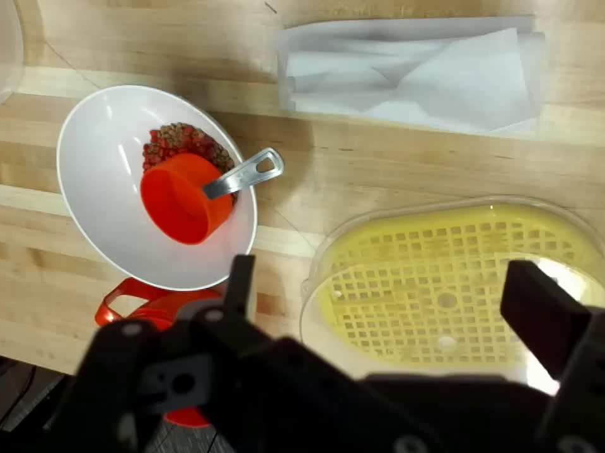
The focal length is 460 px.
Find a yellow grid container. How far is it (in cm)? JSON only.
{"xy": [450, 296], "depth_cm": 38.9}
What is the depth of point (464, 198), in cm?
37.0
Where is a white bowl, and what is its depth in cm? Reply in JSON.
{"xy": [103, 170], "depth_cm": 40.6}
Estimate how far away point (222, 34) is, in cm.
36.5
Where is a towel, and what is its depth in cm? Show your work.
Location: (412, 78)
Edge pixels: (279, 80), (540, 74)
Span in the image = √((540 - 279)² + (80 - 74)²) = 261 px
Real span ≈ 18.6 cm
Distance = focal length × real span / span in the image = 460 × 18.6 / 261 = 32.8 cm
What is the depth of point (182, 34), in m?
0.375
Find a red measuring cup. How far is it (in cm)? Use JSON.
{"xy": [181, 202], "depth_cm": 41.6}
